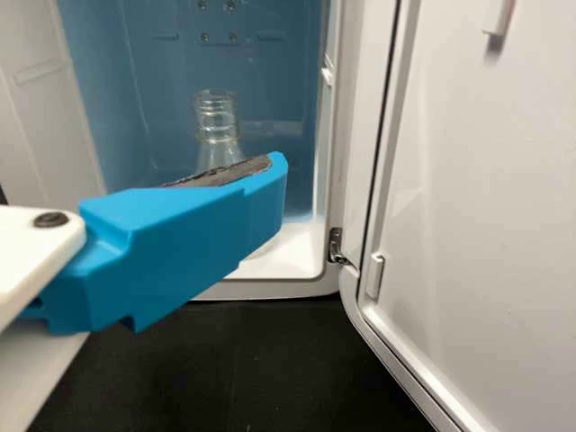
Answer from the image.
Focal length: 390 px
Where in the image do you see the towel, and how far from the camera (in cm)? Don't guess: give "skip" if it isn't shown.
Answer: skip
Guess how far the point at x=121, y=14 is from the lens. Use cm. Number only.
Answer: 39.8
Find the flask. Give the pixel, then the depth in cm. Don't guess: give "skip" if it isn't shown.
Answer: x=217, y=135, 30.6cm
